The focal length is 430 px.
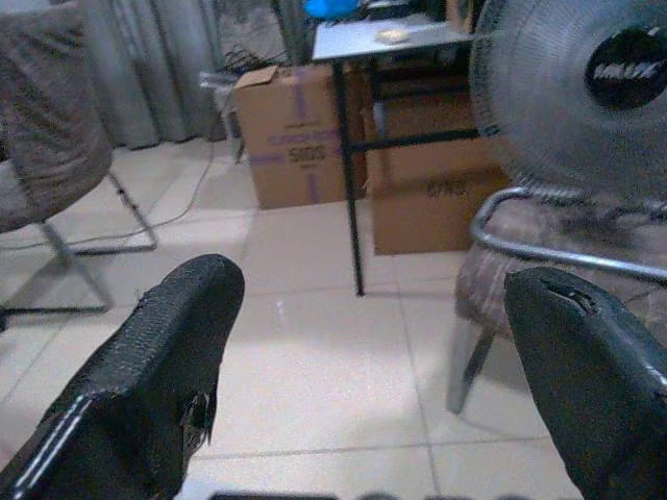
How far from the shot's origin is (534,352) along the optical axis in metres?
0.091

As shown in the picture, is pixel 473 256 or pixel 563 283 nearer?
pixel 563 283

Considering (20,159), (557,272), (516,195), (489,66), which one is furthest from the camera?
(20,159)

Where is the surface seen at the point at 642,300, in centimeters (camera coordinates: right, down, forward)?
(42.5, 7.3, 59.3)

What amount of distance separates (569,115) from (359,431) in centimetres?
73.6

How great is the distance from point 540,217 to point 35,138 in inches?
48.89

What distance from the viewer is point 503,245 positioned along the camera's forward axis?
0.715 metres

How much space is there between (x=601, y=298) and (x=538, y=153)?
0.679 m

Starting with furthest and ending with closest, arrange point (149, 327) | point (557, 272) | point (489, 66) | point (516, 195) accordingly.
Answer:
point (516, 195) > point (489, 66) > point (557, 272) > point (149, 327)

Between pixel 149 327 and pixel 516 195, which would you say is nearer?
pixel 149 327

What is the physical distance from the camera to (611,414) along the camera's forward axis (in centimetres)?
6.6

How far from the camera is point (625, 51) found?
20.77 inches

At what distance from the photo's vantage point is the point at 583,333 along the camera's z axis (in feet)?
0.241

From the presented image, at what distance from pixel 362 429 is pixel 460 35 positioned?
89.0cm

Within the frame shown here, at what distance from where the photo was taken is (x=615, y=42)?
534mm

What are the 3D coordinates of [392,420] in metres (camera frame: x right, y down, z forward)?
(0.125, 0.383, 0.952)

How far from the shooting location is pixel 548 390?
0.279 feet

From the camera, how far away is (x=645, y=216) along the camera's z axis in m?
0.773

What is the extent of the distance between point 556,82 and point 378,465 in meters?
0.762

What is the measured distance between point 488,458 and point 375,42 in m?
0.932

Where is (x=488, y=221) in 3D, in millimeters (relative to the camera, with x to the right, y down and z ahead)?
(286, -50, 806)

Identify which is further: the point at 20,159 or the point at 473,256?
the point at 20,159

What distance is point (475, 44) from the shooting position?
2.238 ft
